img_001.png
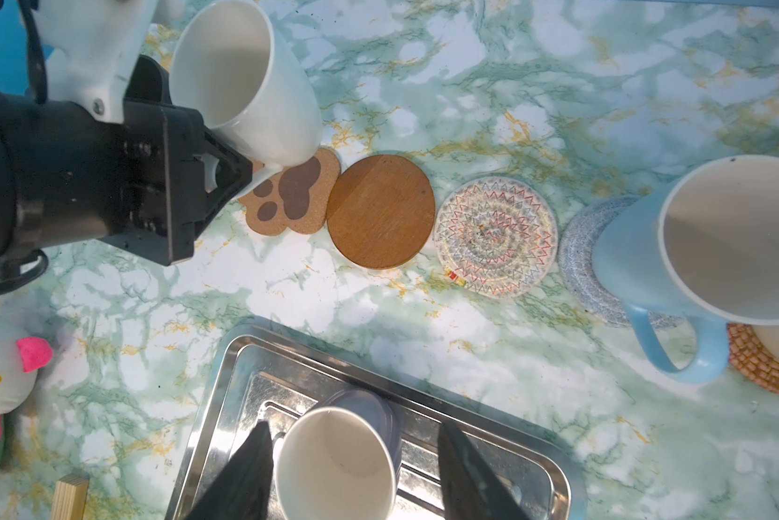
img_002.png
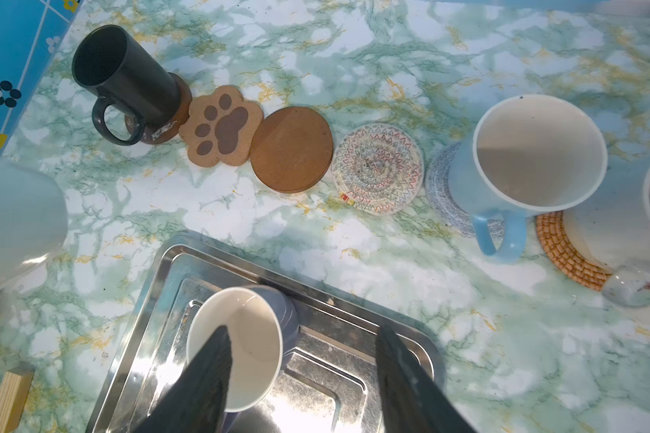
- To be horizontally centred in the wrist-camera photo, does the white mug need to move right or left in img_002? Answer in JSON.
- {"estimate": "left"}
